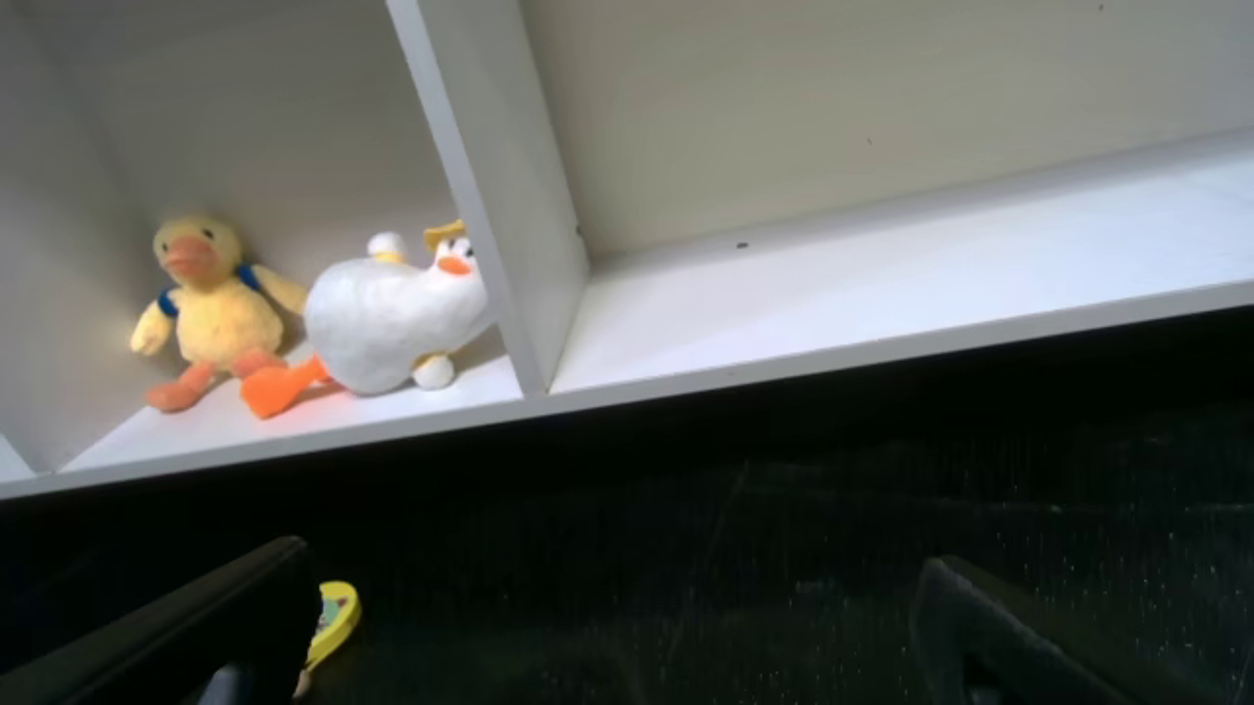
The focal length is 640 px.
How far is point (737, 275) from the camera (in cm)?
40.2
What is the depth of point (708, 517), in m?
0.343
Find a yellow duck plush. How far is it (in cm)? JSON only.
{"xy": [216, 310], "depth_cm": 43.0}
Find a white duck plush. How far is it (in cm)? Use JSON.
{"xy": [394, 314], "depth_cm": 34.0}
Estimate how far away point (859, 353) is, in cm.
29.7
